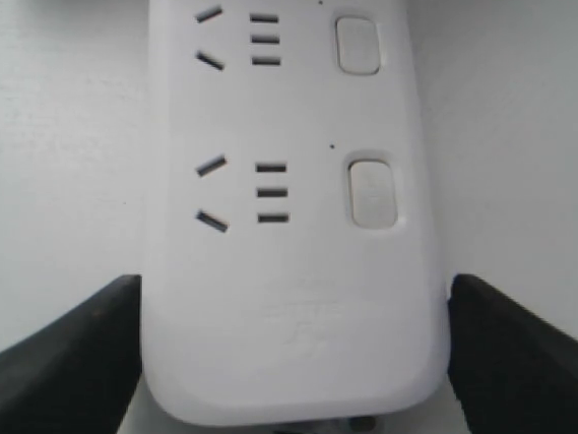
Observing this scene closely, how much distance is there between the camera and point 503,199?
0.522 feet

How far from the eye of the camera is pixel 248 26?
133 millimetres

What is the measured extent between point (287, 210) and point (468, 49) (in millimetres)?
99

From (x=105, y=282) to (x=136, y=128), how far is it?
4.5 cm

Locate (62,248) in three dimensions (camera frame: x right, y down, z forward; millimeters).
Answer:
(-61, 8, 137)

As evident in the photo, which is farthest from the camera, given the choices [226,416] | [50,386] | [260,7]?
[260,7]

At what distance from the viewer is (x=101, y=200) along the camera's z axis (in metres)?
0.142

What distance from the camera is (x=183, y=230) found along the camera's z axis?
116 mm

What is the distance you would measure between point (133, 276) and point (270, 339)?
0.117 ft

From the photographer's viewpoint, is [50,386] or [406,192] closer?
[50,386]

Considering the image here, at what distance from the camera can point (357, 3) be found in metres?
0.139

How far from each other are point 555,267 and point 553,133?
46mm

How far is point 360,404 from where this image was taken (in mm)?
110

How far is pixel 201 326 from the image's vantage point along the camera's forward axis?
0.361 feet

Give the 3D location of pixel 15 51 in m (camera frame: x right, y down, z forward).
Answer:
(-0.081, -0.049, 0.149)

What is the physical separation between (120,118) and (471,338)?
112 mm

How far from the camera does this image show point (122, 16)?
156 millimetres

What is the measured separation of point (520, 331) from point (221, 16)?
104 mm

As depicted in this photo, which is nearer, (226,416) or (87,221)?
(226,416)

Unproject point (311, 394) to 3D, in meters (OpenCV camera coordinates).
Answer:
(0.005, 0.038, 0.109)

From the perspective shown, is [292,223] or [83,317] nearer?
[83,317]

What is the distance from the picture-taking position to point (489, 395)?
0.336 feet

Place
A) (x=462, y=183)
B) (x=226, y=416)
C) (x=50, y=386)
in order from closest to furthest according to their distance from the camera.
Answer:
(x=50, y=386) → (x=226, y=416) → (x=462, y=183)
